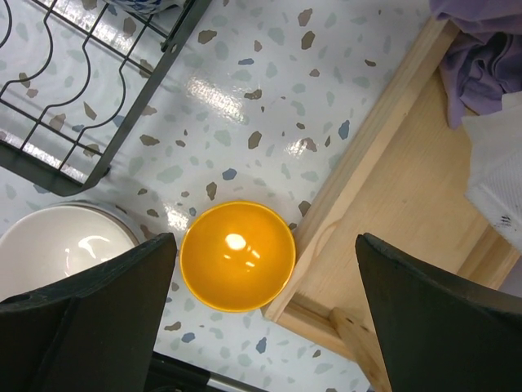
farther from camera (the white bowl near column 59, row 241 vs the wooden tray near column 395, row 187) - The wooden tray
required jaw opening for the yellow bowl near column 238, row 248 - 0.11m
